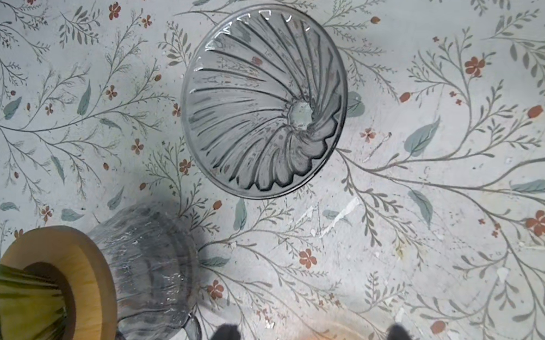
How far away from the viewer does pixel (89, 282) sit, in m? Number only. 0.239
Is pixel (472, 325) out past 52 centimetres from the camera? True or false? False
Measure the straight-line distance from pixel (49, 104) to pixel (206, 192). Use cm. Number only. 21.8
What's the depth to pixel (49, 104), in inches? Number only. 16.5
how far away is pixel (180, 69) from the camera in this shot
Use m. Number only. 0.347
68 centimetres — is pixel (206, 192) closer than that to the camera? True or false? True
